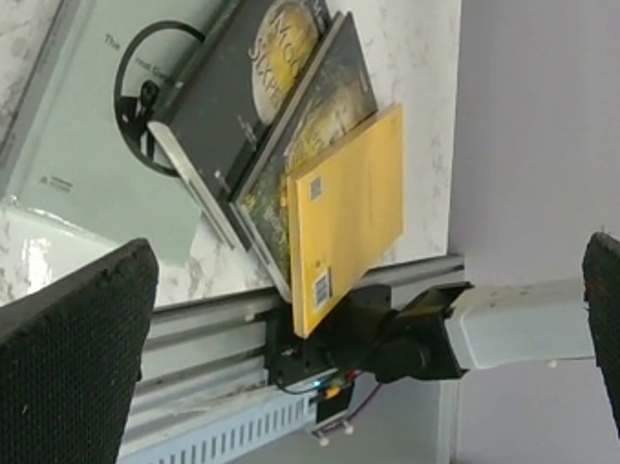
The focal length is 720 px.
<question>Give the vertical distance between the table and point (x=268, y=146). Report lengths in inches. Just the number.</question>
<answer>1.6</answer>
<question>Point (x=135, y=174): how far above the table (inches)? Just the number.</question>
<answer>0.8</answer>
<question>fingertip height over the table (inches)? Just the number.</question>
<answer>12.5</answer>
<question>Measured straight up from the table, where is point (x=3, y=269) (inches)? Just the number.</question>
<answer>0.0</answer>
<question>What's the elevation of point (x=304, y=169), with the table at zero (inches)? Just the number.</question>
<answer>1.8</answer>
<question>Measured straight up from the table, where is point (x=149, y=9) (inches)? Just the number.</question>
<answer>0.9</answer>
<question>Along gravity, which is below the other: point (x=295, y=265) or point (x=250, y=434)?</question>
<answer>point (x=250, y=434)</answer>
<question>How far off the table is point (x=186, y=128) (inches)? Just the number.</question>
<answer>1.9</answer>
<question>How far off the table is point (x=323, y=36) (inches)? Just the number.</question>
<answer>1.3</answer>
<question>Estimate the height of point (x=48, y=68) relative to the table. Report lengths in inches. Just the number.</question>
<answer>0.6</answer>
